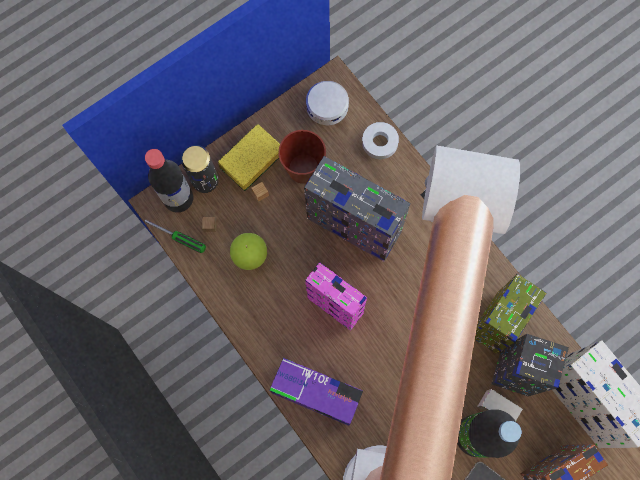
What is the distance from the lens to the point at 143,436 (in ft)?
5.39

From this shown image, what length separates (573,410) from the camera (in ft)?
4.85

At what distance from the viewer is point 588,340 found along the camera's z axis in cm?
230.9

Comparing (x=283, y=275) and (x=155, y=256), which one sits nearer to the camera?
(x=283, y=275)

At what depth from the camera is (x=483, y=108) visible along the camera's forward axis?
2.49m

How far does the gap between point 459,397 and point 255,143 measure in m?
0.81

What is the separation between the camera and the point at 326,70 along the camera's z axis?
168.4 cm

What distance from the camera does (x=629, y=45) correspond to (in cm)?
253.5

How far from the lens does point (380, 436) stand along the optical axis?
4.917 feet

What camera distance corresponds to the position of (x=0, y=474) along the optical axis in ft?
7.34

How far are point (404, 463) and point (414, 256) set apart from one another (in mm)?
717

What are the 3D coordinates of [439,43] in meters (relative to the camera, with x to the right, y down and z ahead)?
(0.371, -0.610, 2.546)

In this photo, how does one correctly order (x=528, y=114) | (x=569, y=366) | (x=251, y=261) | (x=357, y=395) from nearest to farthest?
(x=569, y=366)
(x=357, y=395)
(x=251, y=261)
(x=528, y=114)

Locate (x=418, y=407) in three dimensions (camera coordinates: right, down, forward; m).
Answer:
(0.112, 0.190, 0.932)

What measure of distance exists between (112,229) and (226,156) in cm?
92.1

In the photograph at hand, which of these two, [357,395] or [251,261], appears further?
[251,261]

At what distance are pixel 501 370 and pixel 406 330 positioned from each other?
0.19 m
